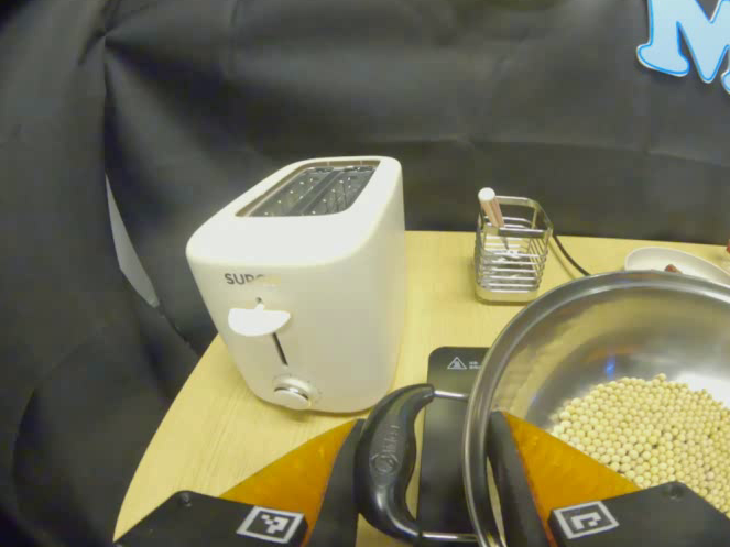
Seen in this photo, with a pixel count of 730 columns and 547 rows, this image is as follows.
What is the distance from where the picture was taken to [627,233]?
531mm

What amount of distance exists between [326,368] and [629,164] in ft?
1.95

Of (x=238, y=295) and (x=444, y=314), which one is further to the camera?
(x=444, y=314)

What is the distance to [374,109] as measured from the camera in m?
0.46

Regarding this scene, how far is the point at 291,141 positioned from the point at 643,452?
58.5 cm

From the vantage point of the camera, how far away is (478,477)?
10.3cm

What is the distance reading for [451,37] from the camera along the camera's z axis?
38.0 centimetres

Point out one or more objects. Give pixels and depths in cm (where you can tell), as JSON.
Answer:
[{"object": "black induction cooktop", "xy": [456, 380], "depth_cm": 24.8}, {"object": "wire utensil holder", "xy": [512, 249]}, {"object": "black side handle", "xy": [389, 463], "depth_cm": 10.6}, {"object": "white two-slot toaster", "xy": [301, 287], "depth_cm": 21.5}]

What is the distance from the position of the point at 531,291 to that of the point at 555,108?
0.33m

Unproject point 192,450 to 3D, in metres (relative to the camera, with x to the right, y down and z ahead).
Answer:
(-0.171, 0.185, 0.263)

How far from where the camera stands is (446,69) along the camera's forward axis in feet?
1.36

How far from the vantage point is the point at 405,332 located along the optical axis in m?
0.38

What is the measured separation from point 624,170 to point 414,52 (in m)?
0.41

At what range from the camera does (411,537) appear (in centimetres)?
8.1

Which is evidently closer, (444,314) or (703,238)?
(444,314)

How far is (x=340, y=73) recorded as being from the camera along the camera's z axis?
428mm

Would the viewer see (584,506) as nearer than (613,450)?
Yes

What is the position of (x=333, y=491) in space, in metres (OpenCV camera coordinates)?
(-0.013, 0.076, 0.089)
